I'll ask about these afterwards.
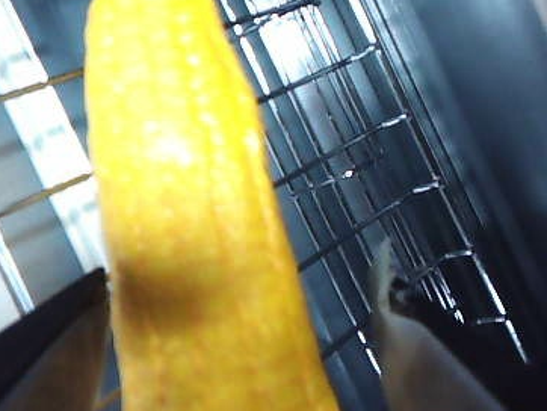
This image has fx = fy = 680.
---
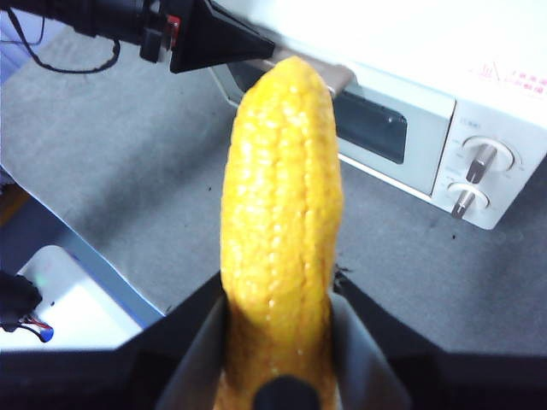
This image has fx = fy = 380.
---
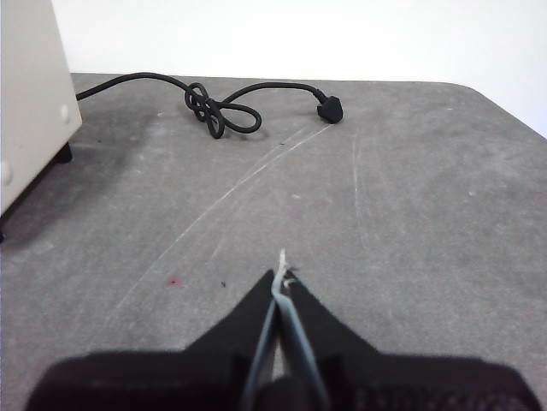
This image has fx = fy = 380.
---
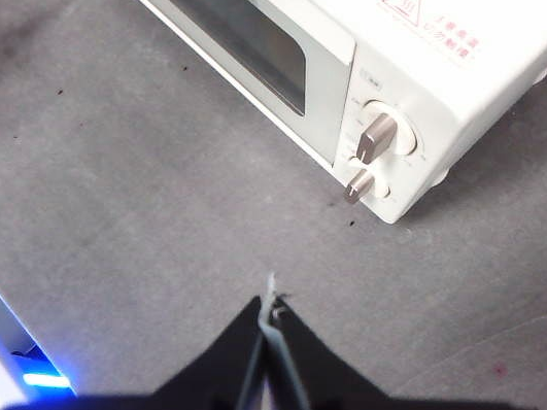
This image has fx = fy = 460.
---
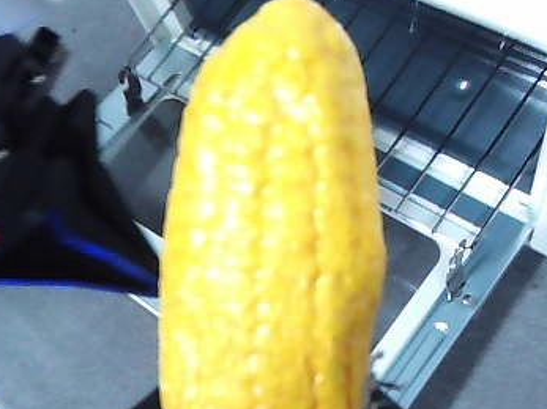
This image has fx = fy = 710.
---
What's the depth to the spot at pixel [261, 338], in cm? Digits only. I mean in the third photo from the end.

8.6

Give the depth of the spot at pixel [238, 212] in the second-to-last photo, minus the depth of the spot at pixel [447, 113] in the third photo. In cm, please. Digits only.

-17.7

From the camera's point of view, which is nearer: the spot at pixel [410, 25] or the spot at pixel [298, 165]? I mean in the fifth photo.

spot at pixel [298, 165]

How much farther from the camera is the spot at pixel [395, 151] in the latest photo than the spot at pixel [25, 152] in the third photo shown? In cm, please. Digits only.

10.7

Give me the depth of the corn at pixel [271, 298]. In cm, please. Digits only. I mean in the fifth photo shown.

9.6

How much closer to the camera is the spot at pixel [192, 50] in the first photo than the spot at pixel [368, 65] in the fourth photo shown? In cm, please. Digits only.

9.0

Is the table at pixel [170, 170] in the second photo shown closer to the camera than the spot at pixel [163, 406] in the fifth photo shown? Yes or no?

No

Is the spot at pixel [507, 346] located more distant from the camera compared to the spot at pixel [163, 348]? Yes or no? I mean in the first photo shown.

Yes

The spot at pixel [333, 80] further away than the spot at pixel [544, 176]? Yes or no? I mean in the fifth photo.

No

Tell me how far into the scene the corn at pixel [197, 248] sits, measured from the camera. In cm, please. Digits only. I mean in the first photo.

12.4

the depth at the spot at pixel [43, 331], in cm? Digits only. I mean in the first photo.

10.2

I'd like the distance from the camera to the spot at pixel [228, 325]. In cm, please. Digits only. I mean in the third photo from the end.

8.9

